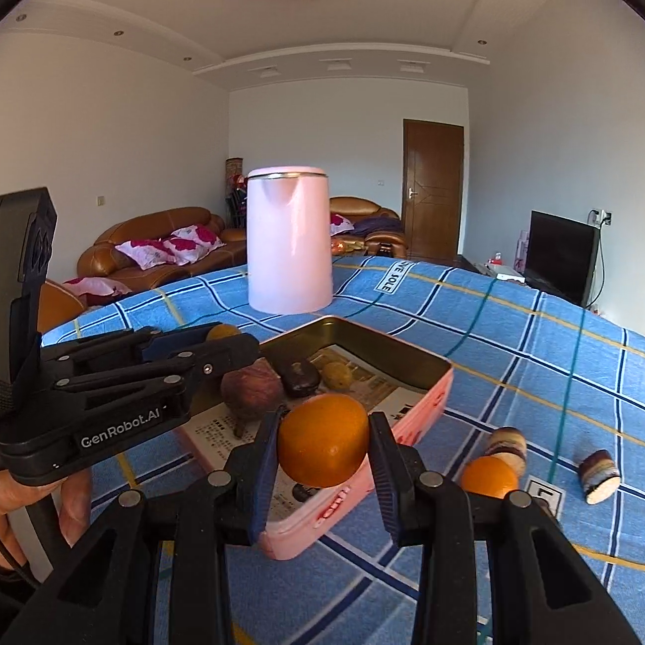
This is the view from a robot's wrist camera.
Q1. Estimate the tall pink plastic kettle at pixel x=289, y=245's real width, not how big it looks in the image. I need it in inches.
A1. 4.9 in

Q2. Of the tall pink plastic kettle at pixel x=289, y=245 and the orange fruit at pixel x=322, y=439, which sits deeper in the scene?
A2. The tall pink plastic kettle

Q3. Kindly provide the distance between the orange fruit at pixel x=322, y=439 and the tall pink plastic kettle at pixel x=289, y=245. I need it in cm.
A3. 35.4 cm

